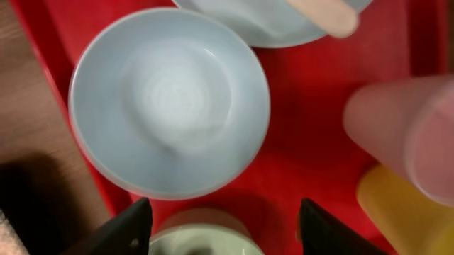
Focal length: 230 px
Input: How deep is the red serving tray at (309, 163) relative to the fingertips, in the gripper's pointing direction? [cm] Leave out the unit.
Output: 10.2
Input: Check: the red serving tray lies to the left of the end effector? Write 1 for yes and 0 for no.
Output: 0
